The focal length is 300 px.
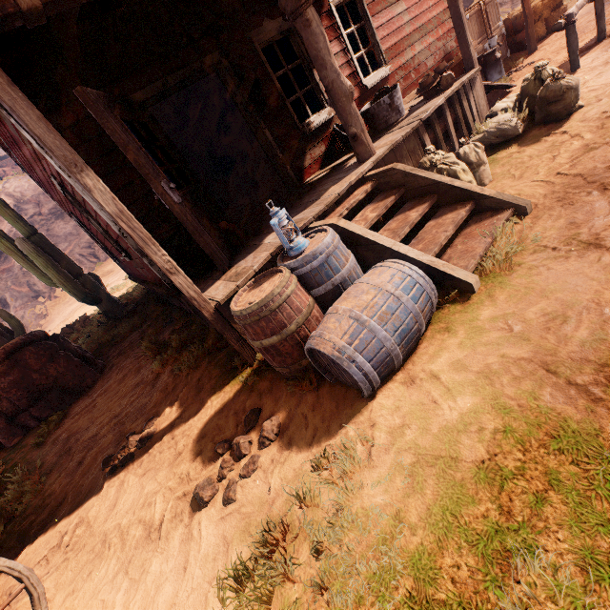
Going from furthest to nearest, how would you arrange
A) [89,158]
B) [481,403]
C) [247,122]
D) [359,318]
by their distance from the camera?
[247,122] > [89,158] > [359,318] > [481,403]

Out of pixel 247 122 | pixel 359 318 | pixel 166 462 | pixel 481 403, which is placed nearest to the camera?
pixel 481 403

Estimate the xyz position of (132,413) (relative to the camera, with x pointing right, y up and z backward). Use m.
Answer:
(-2.43, -1.53, -4.32)

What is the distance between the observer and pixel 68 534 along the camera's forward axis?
297cm

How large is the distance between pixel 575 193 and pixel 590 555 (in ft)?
10.0

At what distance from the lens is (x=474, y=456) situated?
158 centimetres

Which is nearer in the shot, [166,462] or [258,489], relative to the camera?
[258,489]

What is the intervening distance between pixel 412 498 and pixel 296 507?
0.75m

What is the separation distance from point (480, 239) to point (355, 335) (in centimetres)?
175

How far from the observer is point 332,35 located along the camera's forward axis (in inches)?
228

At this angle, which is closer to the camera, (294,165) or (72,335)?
(294,165)

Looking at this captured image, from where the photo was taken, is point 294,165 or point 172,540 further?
point 294,165

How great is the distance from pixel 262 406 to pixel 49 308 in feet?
88.9

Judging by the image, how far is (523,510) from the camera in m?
1.31

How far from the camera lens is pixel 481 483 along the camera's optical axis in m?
1.45

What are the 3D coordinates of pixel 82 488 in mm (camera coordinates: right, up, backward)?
(-2547, -2100, -3490)

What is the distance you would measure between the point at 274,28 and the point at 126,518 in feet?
23.2

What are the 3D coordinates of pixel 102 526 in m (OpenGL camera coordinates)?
(-1.87, -2.04, -2.81)

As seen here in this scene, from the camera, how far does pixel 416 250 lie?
112 inches

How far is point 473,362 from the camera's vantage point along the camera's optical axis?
2.04 m

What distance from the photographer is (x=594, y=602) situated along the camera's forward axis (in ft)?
3.45

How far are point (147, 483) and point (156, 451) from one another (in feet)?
1.24

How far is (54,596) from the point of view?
8.14ft
